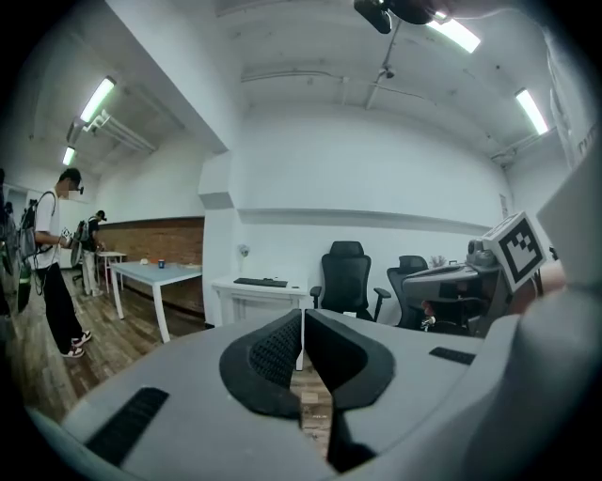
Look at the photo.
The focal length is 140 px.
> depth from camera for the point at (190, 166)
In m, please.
It's 1.576 meters away.
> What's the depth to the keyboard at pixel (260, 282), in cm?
The depth is 109.7 centimeters.
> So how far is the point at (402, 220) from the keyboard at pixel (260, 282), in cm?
About 173.7 centimeters.
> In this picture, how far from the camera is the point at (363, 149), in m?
It's 1.461 meters away.
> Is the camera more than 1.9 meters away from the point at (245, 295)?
No
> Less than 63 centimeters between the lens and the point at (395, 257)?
No
